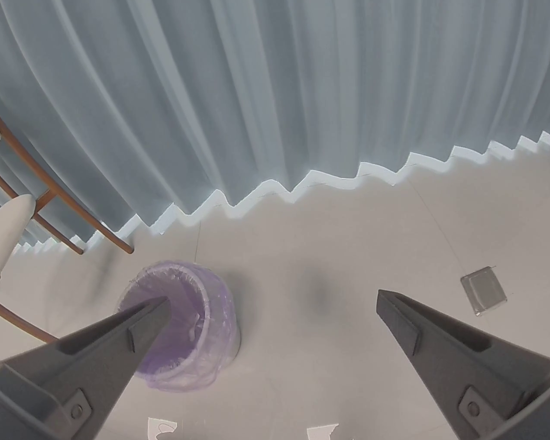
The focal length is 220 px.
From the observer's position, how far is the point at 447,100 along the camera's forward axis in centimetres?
54.3

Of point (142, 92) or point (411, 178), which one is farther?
point (411, 178)

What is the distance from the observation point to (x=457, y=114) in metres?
0.578

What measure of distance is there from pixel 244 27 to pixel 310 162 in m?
0.506

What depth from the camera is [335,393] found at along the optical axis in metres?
0.438

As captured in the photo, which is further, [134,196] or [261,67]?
[134,196]

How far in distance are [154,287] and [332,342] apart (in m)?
0.434

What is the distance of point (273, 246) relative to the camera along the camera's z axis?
2.350 ft

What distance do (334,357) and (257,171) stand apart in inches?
24.92

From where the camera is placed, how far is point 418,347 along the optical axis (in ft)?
0.228

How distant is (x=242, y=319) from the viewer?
1.944 ft

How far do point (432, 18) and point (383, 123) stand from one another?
0.342 m

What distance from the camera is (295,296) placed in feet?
1.978

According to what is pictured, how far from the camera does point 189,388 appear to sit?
0.340 m

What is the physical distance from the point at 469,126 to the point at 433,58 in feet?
1.195

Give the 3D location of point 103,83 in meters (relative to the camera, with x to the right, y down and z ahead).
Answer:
(-0.431, -0.324, 0.404)

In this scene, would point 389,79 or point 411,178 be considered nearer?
point 389,79

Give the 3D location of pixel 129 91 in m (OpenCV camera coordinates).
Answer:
(-0.388, -0.327, 0.462)

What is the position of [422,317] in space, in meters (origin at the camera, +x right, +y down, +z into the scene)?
(0.051, 0.035, 0.068)

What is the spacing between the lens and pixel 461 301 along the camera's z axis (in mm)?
475

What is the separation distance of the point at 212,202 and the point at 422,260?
2.538ft
